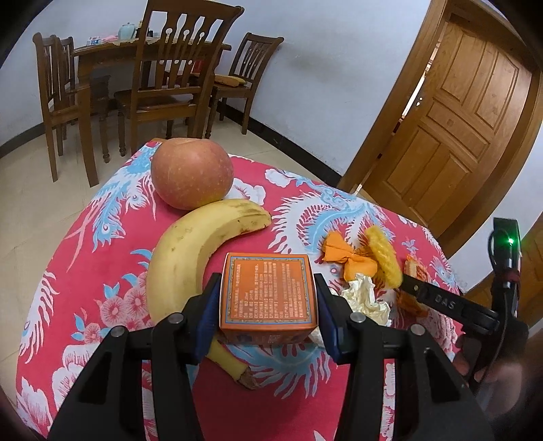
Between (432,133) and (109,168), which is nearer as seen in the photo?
(109,168)

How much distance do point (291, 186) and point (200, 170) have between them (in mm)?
154

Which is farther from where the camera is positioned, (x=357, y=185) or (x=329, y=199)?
(x=357, y=185)

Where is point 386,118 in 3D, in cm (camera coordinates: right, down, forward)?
(71.7, -65.7, 102.4)

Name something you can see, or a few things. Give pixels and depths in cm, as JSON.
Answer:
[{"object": "apple", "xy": [191, 172], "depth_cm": 15.2}, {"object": "crumpled tissue", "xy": [366, 298], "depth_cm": 13.8}, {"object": "orange box", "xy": [268, 293], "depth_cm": 10.2}, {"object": "banana", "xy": [183, 258], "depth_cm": 12.2}, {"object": "twisted orange candy wrapper", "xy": [346, 254], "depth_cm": 19.9}]

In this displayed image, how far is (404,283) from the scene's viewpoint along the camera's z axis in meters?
0.187

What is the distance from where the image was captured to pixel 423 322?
187mm

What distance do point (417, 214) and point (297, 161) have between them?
41.76 inches

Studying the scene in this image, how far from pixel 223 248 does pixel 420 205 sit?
165.2 centimetres

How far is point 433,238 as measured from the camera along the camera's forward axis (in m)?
0.357

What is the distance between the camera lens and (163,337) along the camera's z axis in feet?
0.198

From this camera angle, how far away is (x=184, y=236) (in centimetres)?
13.2

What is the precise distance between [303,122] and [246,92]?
19.81 inches

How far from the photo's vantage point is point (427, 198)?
123.9 centimetres

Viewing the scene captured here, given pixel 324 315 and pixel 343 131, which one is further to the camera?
pixel 343 131

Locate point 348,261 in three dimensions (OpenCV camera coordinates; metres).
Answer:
(0.077, 0.036, 0.193)

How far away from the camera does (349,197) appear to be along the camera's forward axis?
1.065ft

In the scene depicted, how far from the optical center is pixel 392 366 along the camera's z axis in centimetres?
13.9
